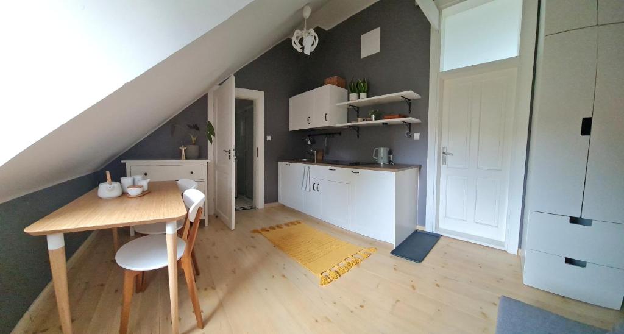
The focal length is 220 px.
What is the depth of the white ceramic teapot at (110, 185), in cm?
146.9
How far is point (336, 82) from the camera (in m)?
3.393
